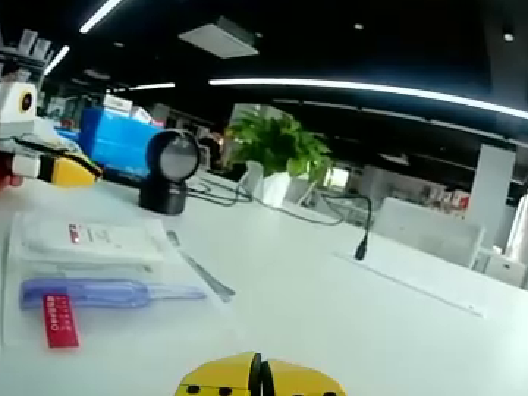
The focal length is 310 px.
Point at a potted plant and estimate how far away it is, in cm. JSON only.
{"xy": [277, 144], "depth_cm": 96.9}
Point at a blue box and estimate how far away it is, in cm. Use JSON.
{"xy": [115, 141], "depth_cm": 71.2}
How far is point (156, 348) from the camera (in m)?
0.155
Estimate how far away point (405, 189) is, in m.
5.075
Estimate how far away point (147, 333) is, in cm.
16.5
